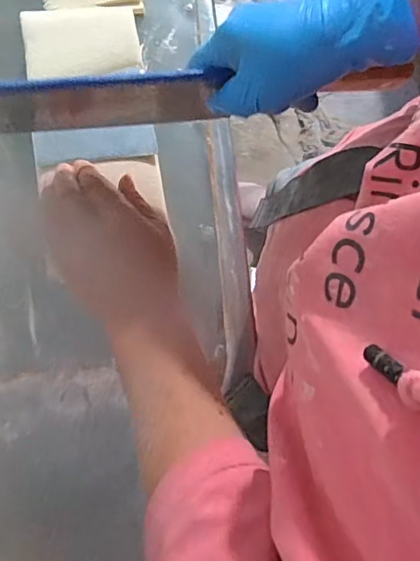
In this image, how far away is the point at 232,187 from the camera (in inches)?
21.55

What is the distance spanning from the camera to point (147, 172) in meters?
0.434

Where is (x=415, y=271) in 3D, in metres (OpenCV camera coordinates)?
(0.076, -0.007, 0.204)

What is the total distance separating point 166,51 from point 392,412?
44.5 cm

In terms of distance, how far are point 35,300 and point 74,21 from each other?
0.896 feet

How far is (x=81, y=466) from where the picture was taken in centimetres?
53.0

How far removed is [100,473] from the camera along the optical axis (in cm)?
52.6

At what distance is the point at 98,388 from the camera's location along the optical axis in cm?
52.2

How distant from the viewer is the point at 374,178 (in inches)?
9.80

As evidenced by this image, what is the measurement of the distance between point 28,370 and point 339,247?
0.382 metres

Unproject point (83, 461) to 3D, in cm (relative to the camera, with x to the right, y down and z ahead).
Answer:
(-11.9, 15.5, 52.9)

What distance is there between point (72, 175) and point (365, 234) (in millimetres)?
258

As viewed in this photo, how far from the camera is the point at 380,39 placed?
276 millimetres

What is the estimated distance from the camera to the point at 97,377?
52.5cm

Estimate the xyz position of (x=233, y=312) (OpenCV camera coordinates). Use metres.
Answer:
(0.021, 0.023, 0.537)

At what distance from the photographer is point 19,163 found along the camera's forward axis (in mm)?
510
